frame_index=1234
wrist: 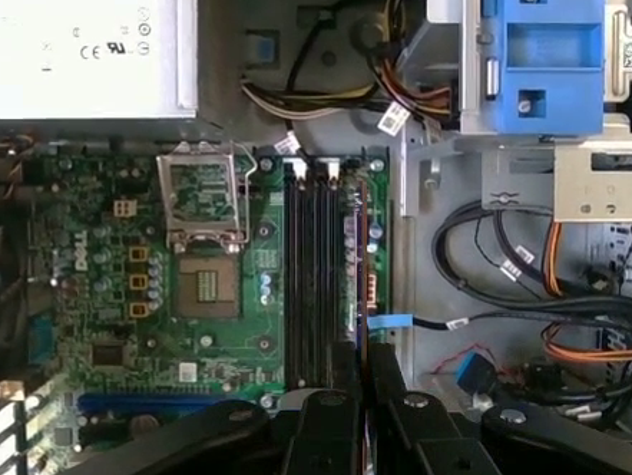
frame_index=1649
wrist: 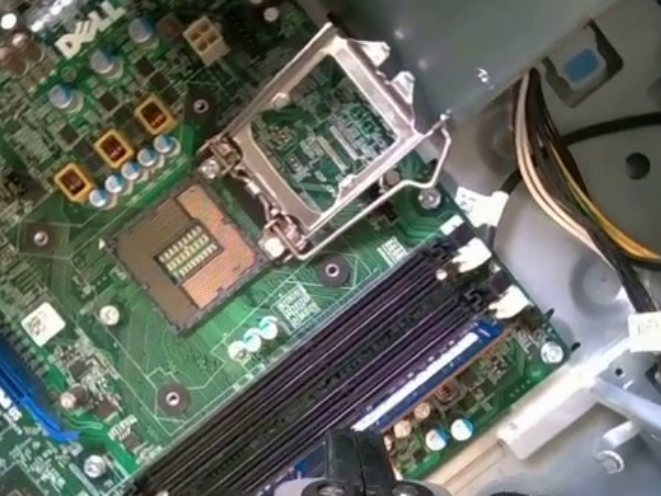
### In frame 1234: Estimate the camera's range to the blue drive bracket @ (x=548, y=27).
8.3 in

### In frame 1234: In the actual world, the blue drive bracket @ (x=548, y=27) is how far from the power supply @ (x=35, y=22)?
7.9 in

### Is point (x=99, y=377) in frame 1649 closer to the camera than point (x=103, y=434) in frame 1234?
Yep

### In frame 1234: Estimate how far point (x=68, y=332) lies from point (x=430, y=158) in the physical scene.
10.4 in

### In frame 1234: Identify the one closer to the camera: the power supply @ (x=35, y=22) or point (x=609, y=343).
The power supply @ (x=35, y=22)

